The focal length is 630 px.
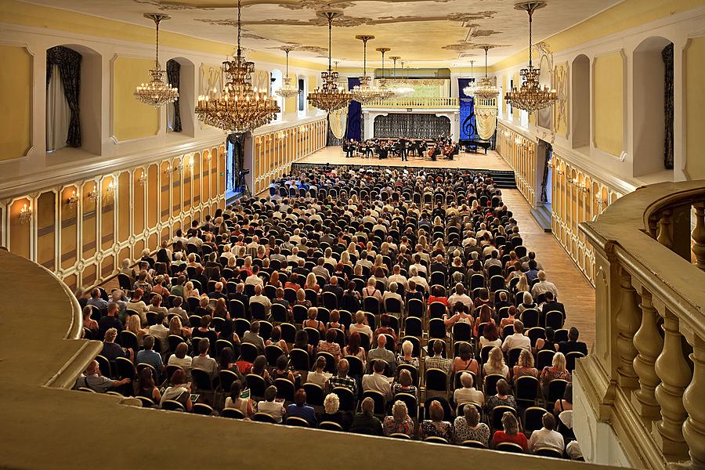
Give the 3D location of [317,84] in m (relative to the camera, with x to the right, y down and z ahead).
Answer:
(-2.07, -8.91, 37.59)

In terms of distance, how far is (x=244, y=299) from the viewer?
11227 millimetres

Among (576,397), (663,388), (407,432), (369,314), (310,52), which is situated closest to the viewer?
(663,388)

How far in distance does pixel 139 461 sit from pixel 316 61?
3398 centimetres

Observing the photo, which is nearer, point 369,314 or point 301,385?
point 301,385

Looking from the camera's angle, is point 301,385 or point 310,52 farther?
point 310,52

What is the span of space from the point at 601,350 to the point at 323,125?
40.6 meters

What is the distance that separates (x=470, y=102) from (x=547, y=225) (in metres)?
23.2

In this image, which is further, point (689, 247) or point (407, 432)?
point (407, 432)

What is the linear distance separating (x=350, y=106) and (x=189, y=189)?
26.3 meters

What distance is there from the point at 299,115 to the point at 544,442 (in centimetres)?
3145

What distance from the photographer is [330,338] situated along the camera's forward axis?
9.08 m

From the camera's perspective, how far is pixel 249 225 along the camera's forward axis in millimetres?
17500

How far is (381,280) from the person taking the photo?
1231 centimetres

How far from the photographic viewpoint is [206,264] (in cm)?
1364

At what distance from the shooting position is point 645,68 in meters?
12.7

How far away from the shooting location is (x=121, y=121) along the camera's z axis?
16.6 metres

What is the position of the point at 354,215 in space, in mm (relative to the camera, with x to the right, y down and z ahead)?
(61, -596, 19656)

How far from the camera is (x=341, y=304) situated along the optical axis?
1145 cm

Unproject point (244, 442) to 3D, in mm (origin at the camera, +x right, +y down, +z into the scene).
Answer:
(-222, 425, 1298)

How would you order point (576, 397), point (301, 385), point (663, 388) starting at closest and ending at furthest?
point (663, 388) < point (576, 397) < point (301, 385)

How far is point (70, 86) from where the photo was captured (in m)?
15.1

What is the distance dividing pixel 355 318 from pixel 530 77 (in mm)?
6675
